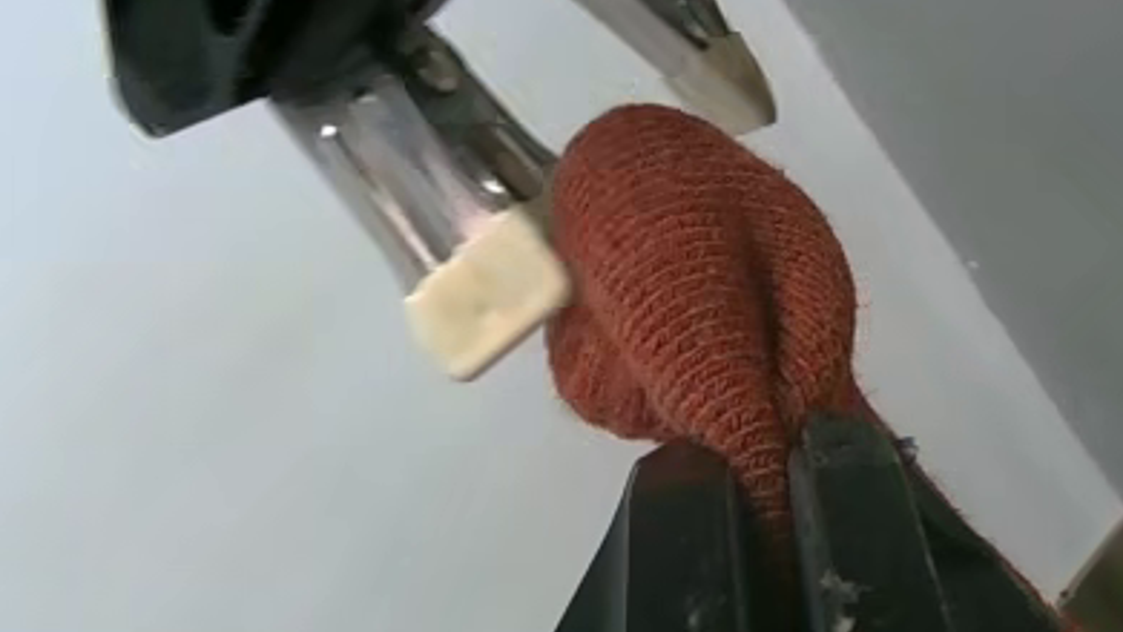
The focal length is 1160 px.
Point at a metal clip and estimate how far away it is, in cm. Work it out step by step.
Location: (409, 139)
Edges: (374, 67), (533, 327)
Apparent size = √((533 - 374)² + (327 - 67)²) = 305 px
True size ≈ 3.0 cm
Depth = focal length × true size / apparent size = 1160 × 3.0 / 305 = 11.4 cm
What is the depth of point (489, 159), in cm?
12.2
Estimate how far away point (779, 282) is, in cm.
10.4
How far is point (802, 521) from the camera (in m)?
0.081
